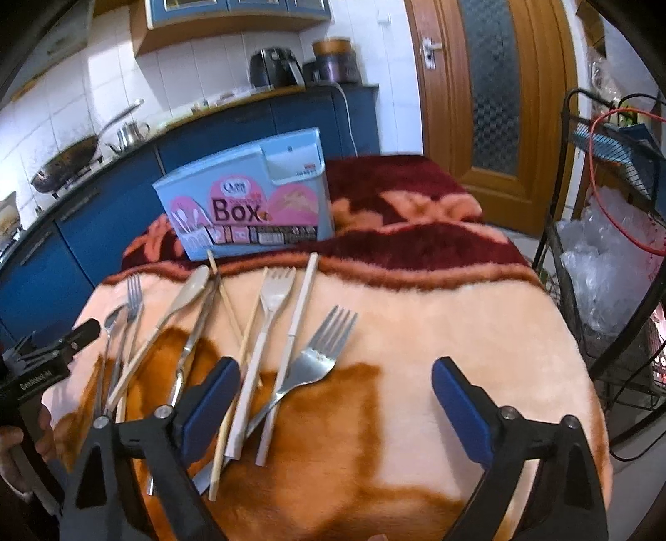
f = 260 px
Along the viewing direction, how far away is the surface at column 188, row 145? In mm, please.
Approx. 613 millimeters.
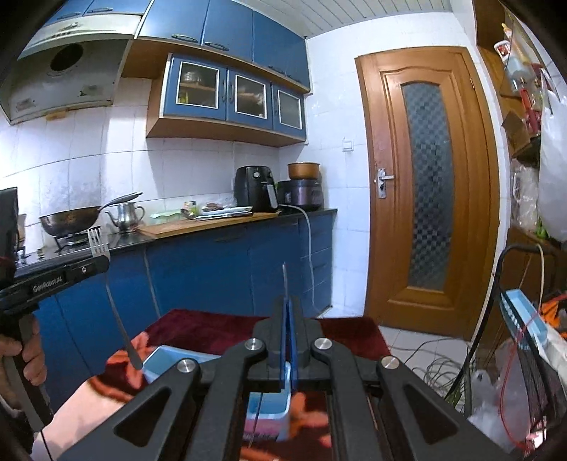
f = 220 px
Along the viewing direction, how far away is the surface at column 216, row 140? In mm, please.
Approx. 1292 millimeters.
